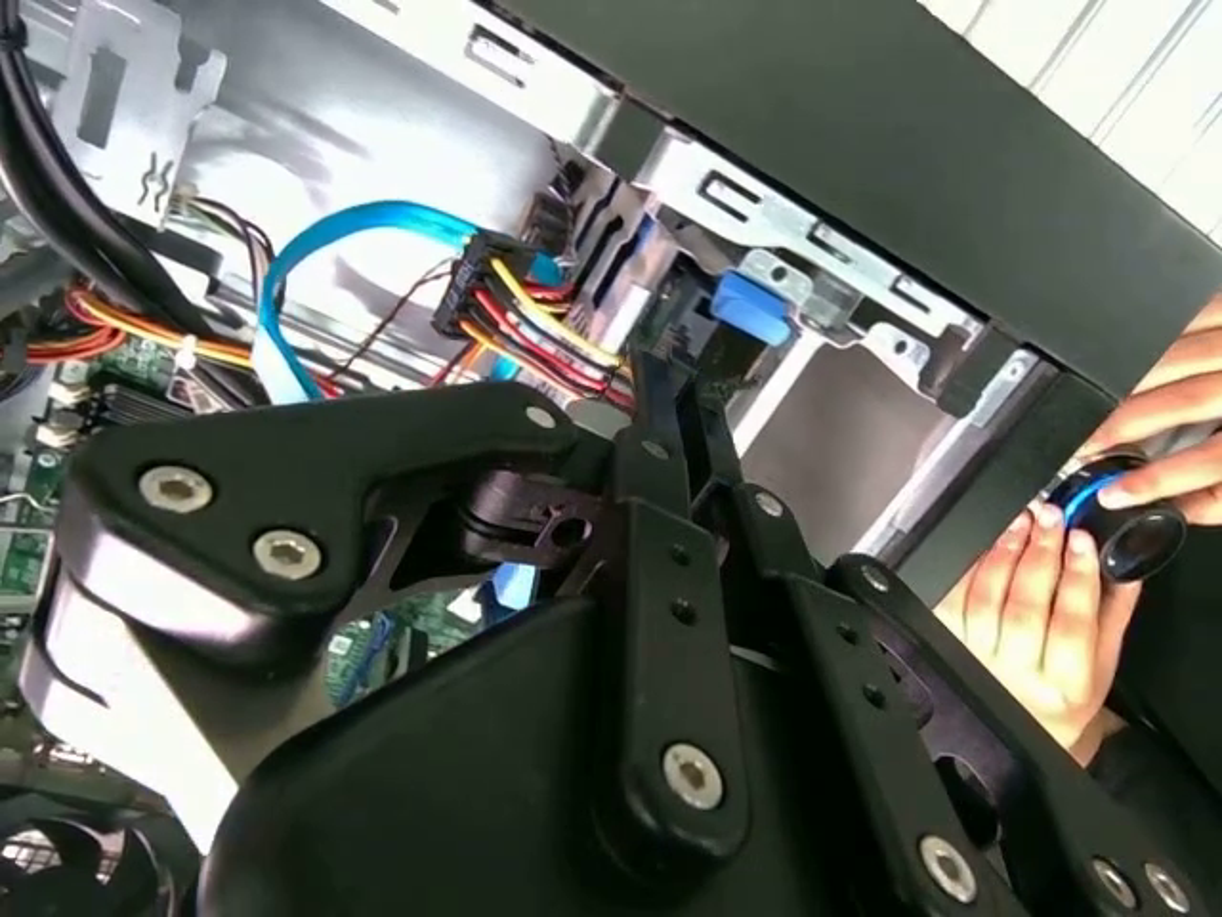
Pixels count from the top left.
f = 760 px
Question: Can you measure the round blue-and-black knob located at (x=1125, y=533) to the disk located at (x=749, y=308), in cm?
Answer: Best guess: 31 centimetres.

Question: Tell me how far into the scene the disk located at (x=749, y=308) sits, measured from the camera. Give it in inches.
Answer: Approximately 6 inches.

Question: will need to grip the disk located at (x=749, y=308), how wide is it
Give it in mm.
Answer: Probably around 11 millimetres.

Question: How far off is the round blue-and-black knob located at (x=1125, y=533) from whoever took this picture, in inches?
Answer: 14 inches from the camera.

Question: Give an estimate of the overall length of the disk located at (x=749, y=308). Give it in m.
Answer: 0.02 metres end to end.

